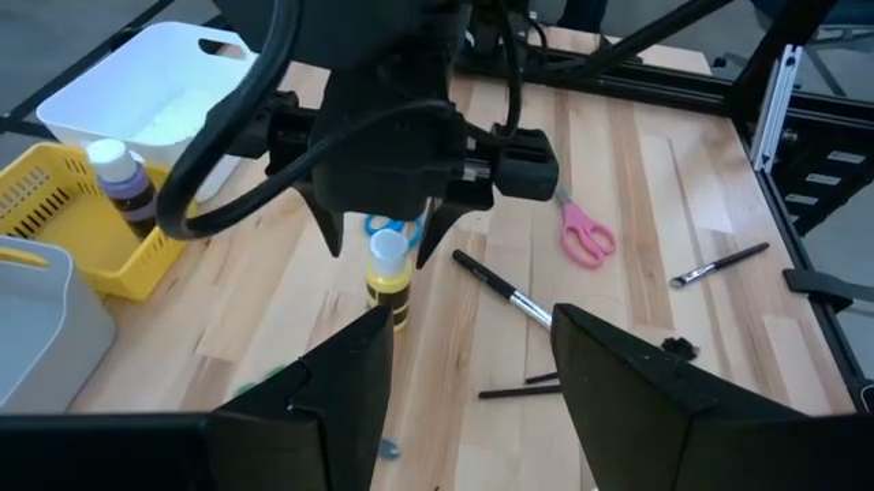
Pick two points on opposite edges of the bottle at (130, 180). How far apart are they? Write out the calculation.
Real size ~ 3.4 cm
Opposite edges: (109, 197), (145, 170)
Size in the image = sqrt((145 - 109)**2 + (197 - 170)**2) = 45 px
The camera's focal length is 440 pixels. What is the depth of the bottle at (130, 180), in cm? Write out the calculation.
Depth = focal length * real size / size in the image = 440 * 3.4 / 45 = 33.2 cm
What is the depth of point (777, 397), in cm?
36.0
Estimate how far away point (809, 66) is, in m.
2.410
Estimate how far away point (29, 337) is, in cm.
33.4
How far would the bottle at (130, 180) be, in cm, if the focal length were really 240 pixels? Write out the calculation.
Depth = focal length * real size / size in the image = 240 * 3.4 / 45 = 18.1 cm
